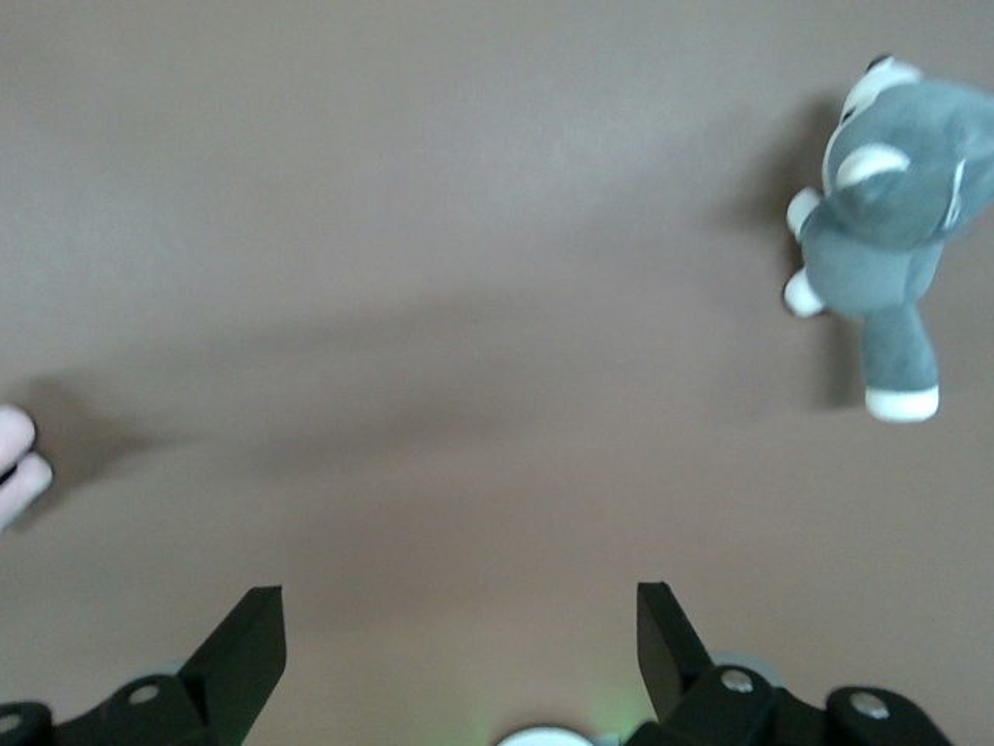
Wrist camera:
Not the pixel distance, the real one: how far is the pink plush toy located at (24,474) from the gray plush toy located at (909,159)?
The direct distance between the pink plush toy located at (24,474) and the gray plush toy located at (909,159) works out to 80.3 cm.

